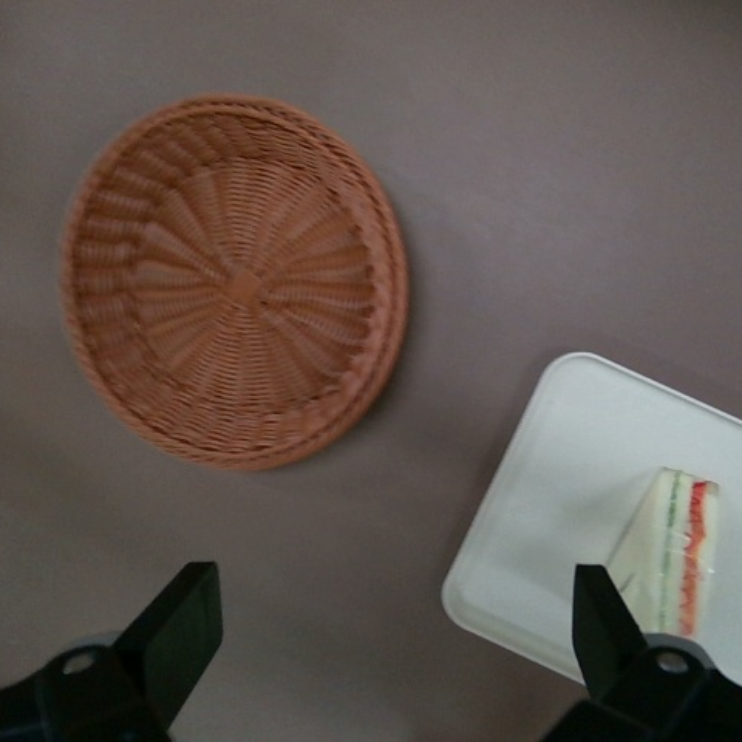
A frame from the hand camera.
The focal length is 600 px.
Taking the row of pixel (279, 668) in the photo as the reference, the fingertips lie above it.
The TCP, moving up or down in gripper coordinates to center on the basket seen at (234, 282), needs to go 0.076 m up.
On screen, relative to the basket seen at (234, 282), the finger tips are lower.
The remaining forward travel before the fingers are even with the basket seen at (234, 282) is 0.367 m.
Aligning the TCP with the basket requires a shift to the left.
